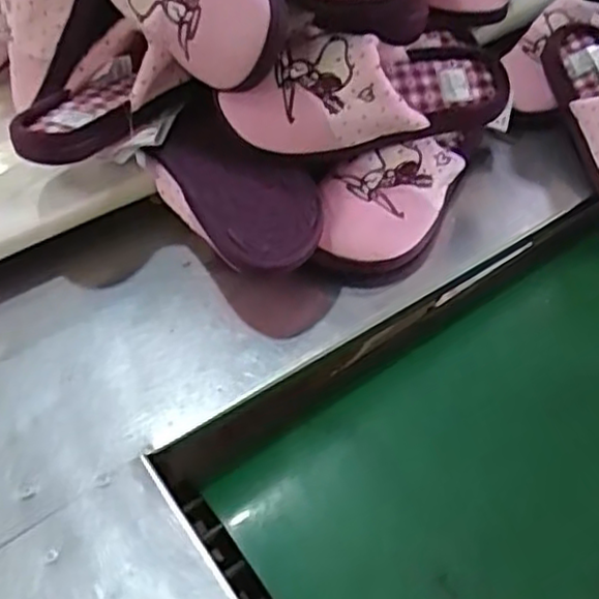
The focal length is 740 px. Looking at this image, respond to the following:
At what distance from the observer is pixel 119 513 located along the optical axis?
1.671ft

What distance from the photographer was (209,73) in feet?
1.847

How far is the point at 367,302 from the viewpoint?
61.5 cm

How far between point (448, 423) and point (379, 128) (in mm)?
235

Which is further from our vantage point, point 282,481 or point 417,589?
point 282,481

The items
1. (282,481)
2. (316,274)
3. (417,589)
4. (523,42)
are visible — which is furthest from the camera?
(523,42)

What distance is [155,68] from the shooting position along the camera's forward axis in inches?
23.60

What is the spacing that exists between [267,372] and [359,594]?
0.171 m

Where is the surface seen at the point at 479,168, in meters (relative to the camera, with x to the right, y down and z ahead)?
(0.169, -0.123, 0.683)

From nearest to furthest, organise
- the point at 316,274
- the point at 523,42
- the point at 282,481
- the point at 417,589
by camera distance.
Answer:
the point at 417,589
the point at 282,481
the point at 316,274
the point at 523,42

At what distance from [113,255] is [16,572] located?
0.287m

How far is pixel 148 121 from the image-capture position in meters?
0.634

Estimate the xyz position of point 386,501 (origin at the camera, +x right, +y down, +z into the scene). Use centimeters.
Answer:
(6.4, 14.8, 54.1)

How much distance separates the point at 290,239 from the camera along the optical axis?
55.7cm

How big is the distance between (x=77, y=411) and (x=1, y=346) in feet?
0.359

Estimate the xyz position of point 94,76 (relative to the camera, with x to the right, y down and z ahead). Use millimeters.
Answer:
(-179, -196, 645)

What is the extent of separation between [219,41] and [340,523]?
14.26 inches

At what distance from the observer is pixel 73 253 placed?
0.664 m

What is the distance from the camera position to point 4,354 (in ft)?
2.005

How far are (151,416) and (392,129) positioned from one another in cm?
28.8

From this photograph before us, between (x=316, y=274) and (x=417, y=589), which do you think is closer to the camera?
(x=417, y=589)

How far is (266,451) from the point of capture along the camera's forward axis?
1.883ft

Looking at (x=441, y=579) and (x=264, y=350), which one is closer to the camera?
(x=441, y=579)
